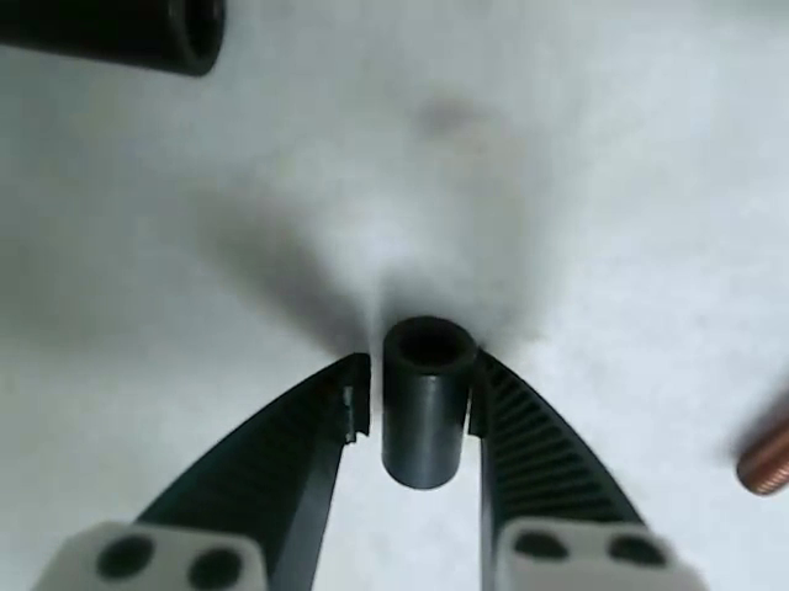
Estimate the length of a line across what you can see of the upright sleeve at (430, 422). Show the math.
True size ≈ 4.5 cm
Endpoints: (430, 317), (430, 489)
Apparent size = 489 - 317 = 172 px
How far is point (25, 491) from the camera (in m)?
0.208
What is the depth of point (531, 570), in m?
0.072
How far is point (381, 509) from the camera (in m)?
0.184
